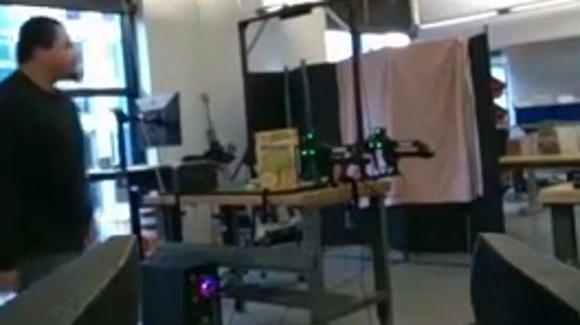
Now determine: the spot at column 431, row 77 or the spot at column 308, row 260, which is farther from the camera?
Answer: the spot at column 431, row 77
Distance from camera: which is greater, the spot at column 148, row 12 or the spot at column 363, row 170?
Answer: the spot at column 148, row 12
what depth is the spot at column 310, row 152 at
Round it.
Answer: around 333 centimetres
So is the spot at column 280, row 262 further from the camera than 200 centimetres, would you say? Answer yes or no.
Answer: yes
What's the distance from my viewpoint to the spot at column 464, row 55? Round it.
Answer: around 429 centimetres
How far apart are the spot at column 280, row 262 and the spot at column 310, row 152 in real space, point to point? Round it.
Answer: around 57 centimetres
